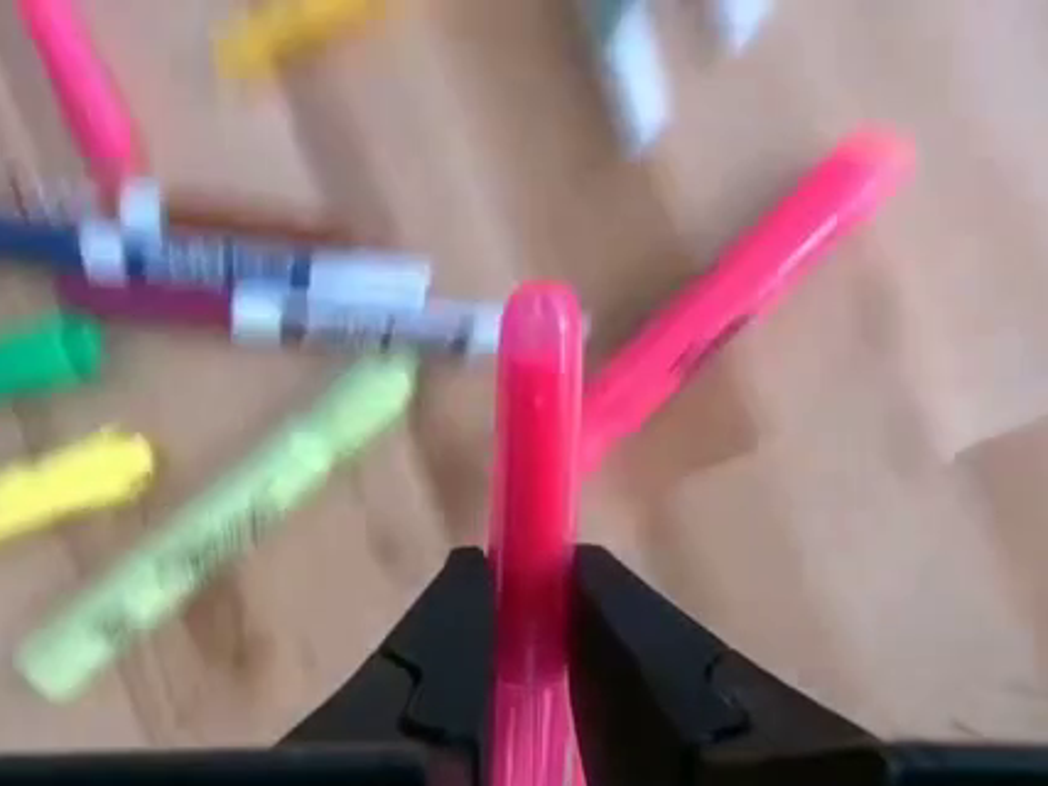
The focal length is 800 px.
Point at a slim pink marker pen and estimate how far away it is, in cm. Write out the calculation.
Pixel: (845, 187)
Endpoints: (712, 269), (755, 315)
Size in pixels = √((755 - 712)² + (315 - 269)²) = 63 px
Actual size ≈ 1.6 cm
Distance from the camera = focal length × actual size / size in pixels = 800 × 1.6 / 63 = 20.3 cm
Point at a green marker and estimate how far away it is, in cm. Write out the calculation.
Pixel: (224, 519)
Endpoints: (32, 685), (414, 361)
Size in pixels = √((414 - 32)² + (685 - 361)²) = 501 px
Actual size ≈ 12.9 cm
Distance from the camera = focal length × actual size / size in pixels = 800 × 12.9 / 501 = 20.6 cm
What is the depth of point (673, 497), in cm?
20.6
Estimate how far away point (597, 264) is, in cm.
20.8
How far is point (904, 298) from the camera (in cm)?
20.5
